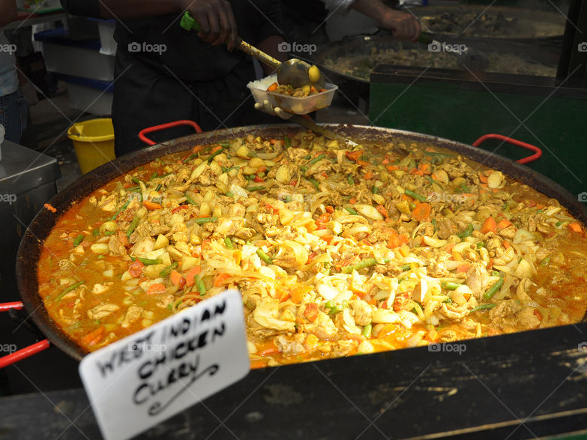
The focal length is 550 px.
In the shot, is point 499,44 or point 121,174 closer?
point 121,174

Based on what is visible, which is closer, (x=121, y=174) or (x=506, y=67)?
(x=121, y=174)

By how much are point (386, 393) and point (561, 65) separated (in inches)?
129

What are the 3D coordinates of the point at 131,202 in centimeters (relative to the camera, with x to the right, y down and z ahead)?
(-67, -7, 224)

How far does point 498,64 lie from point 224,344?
191 inches

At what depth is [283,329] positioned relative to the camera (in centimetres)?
155

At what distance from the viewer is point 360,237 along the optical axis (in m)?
2.01

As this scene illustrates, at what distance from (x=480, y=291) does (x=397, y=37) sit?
2996 mm

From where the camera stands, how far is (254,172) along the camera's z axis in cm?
253

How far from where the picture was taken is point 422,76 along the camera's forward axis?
10.4 ft

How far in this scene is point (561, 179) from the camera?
10.1 ft

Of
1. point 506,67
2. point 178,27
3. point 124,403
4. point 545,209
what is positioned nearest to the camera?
point 124,403

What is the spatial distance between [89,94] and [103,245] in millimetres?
5208

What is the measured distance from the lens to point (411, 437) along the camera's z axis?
75 cm

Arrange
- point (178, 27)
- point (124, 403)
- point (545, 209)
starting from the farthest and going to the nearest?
point (178, 27) > point (545, 209) > point (124, 403)

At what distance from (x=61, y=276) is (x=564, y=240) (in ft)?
5.90

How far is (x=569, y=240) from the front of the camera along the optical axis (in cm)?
202

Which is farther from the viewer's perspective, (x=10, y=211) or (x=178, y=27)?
(x=178, y=27)

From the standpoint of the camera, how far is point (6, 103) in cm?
333

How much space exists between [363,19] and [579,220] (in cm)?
558

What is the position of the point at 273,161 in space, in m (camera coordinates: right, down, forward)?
(-0.10, -0.28, 2.64)

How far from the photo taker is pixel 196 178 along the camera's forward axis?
2406 mm

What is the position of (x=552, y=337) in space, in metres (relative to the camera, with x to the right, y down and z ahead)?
(0.44, 0.20, 0.93)
